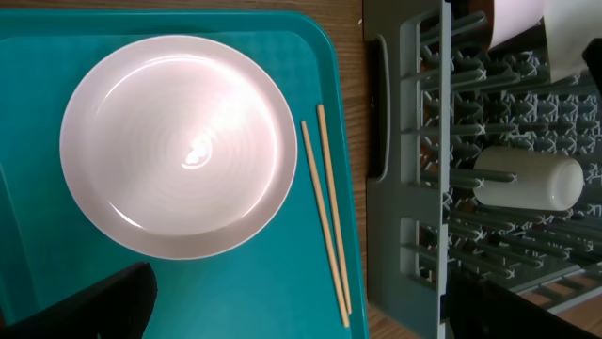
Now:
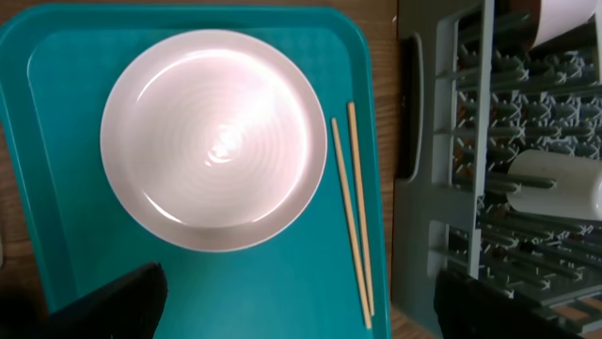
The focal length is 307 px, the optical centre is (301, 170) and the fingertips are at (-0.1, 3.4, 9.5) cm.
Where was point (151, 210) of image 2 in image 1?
[120, 222]
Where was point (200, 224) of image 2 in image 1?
[174, 232]
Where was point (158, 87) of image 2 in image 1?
[121, 94]
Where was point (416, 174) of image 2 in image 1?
[386, 173]
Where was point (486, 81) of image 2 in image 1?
[447, 82]
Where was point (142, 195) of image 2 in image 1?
[109, 207]
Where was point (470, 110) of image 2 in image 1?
[436, 109]
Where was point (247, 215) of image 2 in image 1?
[222, 220]
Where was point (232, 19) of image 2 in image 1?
[197, 23]
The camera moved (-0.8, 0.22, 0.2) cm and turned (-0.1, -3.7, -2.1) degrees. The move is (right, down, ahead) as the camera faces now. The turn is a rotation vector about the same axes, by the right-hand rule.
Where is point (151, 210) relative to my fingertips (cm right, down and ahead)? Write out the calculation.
Match in image 1: (120, 222)
Lens distortion: small
Corrected for the turn = (120, 222) rotated by (0.1, 3.7, 2.1) degrees = (144, 214)
Shift in x = 144 − 151 = -7 px, too small to triangulate
Depth ≈ 25.1 cm
Right of the camera = (x − centre x) × depth ÷ focal length = (151 − 301) × 25.1 ÷ 307 = -12.3 cm
Down from the camera = (y − centre y) × depth ÷ focal length = (210 − 170) × 25.1 ÷ 307 = 3.3 cm
From the fingertips = (right, down, depth) − fingertips = (-12.3, 3.3, 25.1) − (-0.1, 3.4, 9.5) = (-12.2, -0.1, 15.6) cm
Between the fingers? no
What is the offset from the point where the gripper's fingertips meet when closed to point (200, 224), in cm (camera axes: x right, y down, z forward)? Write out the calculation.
Match in image 1: (174, 232)
Lens distortion: small
Corrected for the turn = (174, 232) rotated by (0.1, 3.7, 2.1) degrees = (195, 226)
Shift in x = 195 − 200 = -5 px, too small to triangulate
Depth ≈ 26.8 cm
Right of the camera = (x − centre x) × depth ÷ focal length = (200 − 301) × 26.8 ÷ 307 = -8.8 cm
Down from the camera = (y − centre y) × depth ÷ focal length = (224 − 170) × 26.8 ÷ 307 = 4.7 cm
From the fingertips = (right, down, depth) − fingertips = (-8.8, 4.7, 26.8) − (-0.1, 3.4, 9.5) = (-8.7, 1.3, 17.3) cm
Between the fingers? no
